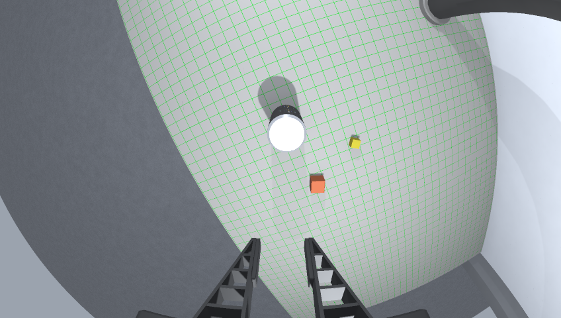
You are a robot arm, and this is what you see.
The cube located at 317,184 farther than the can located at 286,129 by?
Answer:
13.8 cm.
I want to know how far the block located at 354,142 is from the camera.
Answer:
47.8 cm.
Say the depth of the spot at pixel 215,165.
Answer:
52.3 cm.
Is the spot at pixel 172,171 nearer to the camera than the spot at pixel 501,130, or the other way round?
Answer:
The spot at pixel 501,130.
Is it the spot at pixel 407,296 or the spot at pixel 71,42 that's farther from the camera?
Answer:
The spot at pixel 407,296.
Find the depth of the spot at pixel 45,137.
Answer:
114.3 cm.
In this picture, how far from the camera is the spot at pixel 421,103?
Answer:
45.8 cm.
